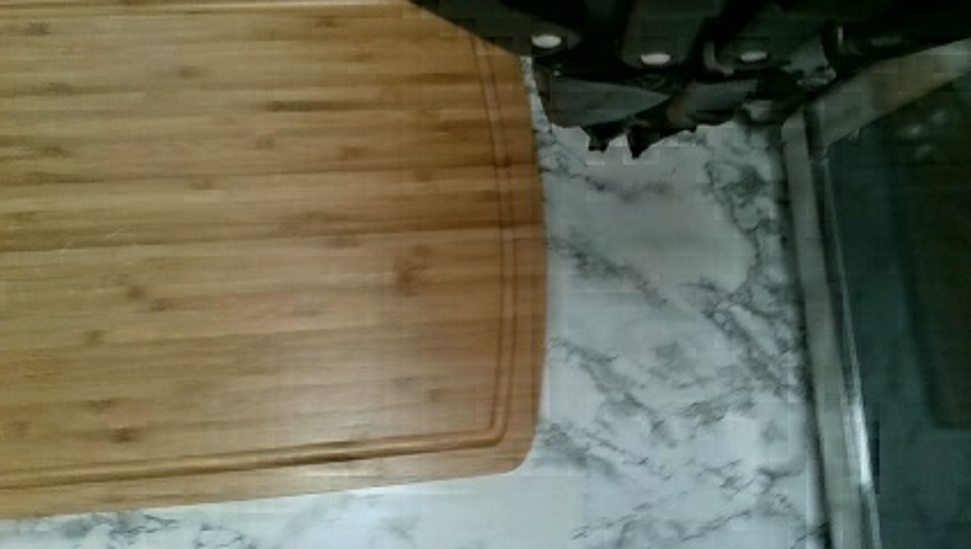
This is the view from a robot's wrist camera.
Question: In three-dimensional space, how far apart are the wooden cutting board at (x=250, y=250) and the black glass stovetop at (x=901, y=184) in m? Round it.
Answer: Around 0.36 m.

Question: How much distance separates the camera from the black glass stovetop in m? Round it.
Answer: Somewhere near 0.39 m.

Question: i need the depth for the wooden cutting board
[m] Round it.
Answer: 0.38 m or so.

